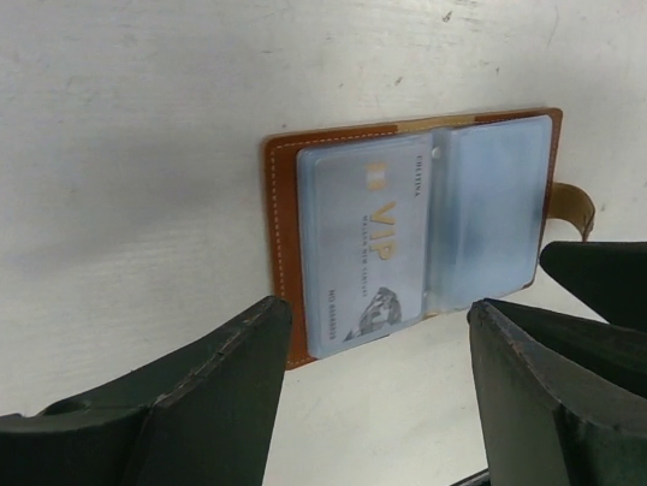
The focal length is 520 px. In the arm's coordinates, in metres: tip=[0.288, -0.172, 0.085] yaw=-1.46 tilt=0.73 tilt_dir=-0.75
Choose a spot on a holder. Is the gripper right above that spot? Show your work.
Holder: pixel (283, 196)
Spot straight below the gripper: (278, 228)
Error right in the image: about 0.003 m
Error up in the image: about 0.013 m
Image right, in the arm's axes = (cos(yaw), sin(yaw)) = (cos(-1.46), sin(-1.46)) = (0.111, -0.994)
Image up, in the arm's axes = (-sin(yaw), cos(yaw)) = (0.994, 0.111)
Move = error right * image right + error up * image up = 0.003 * (0.111, -0.994) + 0.013 * (0.994, 0.111) = (0.013, -0.002) m
Target = tip + move = (0.288, -0.172) + (0.013, -0.002) = (0.301, -0.174) m
Length of the move = sqrt(0.013^2 + (-0.002)^2) = 0.013 m
Lined up (within 0.02 m)? 0.013 < 0.02, so yes
